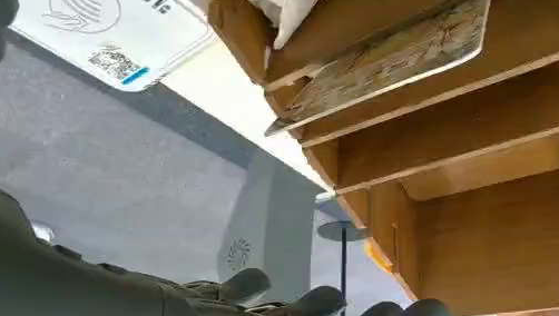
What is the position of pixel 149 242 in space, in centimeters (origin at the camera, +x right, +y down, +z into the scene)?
(-77.0, 50.7, 290.5)

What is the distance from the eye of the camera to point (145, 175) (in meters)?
2.14

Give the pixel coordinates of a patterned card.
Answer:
(389, 58)

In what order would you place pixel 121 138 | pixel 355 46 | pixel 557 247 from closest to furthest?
pixel 355 46
pixel 557 247
pixel 121 138

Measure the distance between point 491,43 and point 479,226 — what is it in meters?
0.11

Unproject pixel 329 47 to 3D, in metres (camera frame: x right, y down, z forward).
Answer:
(0.016, -0.035, 0.156)

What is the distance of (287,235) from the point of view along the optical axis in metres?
1.37

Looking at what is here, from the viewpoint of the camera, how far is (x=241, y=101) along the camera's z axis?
12.53 inches

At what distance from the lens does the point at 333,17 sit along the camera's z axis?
0.16 meters

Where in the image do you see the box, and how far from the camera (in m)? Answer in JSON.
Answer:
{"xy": [529, 205], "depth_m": 0.210}

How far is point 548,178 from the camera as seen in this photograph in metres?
0.21

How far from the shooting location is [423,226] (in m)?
0.24

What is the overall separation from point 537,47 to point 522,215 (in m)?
0.10

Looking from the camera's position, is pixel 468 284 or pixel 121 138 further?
pixel 121 138

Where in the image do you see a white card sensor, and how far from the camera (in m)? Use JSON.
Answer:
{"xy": [111, 16], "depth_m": 0.217}

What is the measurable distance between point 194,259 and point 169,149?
1.42m

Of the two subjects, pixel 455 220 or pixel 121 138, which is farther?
pixel 121 138

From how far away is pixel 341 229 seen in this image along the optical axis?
2.60 metres

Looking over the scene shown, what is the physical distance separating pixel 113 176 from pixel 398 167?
213.6 centimetres

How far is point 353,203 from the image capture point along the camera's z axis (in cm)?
20.0
